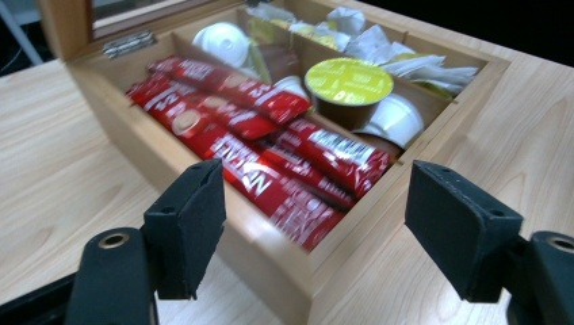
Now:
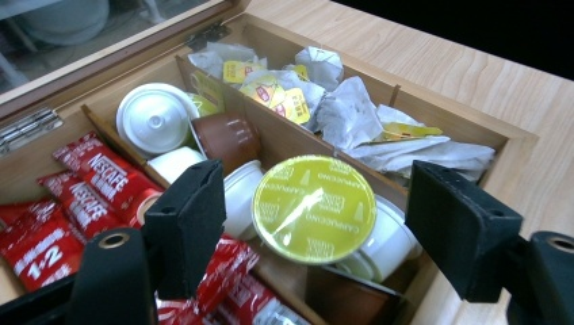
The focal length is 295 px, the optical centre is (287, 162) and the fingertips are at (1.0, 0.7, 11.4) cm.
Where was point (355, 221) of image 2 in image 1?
[377, 87]
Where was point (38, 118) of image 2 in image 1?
[140, 37]
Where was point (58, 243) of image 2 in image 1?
[174, 93]
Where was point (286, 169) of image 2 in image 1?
[328, 63]
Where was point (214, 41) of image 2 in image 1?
[264, 2]
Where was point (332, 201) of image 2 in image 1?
[362, 77]
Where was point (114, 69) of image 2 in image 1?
[195, 9]
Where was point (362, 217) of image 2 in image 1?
[382, 86]
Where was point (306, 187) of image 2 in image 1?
[344, 71]
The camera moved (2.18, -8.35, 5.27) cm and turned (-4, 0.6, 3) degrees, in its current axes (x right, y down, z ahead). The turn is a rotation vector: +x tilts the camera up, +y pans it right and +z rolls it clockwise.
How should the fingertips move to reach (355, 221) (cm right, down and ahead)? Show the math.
Match in image 1: (377, 87)
Lens distortion: small
With the camera's turn undone = (377, 87) rotated by (4, -0.6, -3) degrees = (371, 60)
Shift in y = 60 − 221 = -161 px
Pixels from centre = 60 − 162 = -102 px
Depth = (focal length × move down − pixels from centre × move ahead) / shift = (295 × (-8.35) − (-102) × 5.27) / (-161) = (-2463.25 − (-537.54)) / (-161) = -1925.71 / (-161) = 12.0 cm
Right of the camera = (x − centre x) × depth / focal length = (355 − 287) × 12.0 / 295 = 2.8 cm
Down from the camera = (y − centre y) × depth / focal length = (221 − 162) × 12.0 / 295 = 2.4 cm
From the fingertips = (right, down, depth) − fingertips = (2.8, 2.4, 12.0) − (1.0, 0.7, 11.4) = (1.8, 1.7, 0.6) cm
Would the fingertips close on that exact spot? maybe
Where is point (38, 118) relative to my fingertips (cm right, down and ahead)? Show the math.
Match in image 1: (140, 37)
Lens distortion: small
With the camera's turn undone = (140, 37) rotated by (4, -0.6, -3) degrees = (124, 20)
Shift in y = 20 − 118 = -98 px
Pixels from centre = 20 − 162 = -142 px
Depth = (focal length × move down − pixels from centre × move ahead) / shift = (295 × (-8.35) − (-142) × 5.27) / (-98) = (-2463.25 − (-748.34)) / (-98) = -1714.91 / (-98) = 17.5 cm
Right of the camera = (x − centre x) × depth / focal length = (38 − 287) × 17.5 / 295 = -14.8 cm
Down from the camera = (y − centre y) × depth / focal length = (118 − 162) × 17.5 / 295 = -2.6 cm
From the fingertips = (right, down, depth) − fingertips = (-14.8, -2.6, 17.5) − (1.0, 0.7, 11.4) = (-15.8, -3.3, 6.1) cm
Would the fingertips close on that exact spot? no
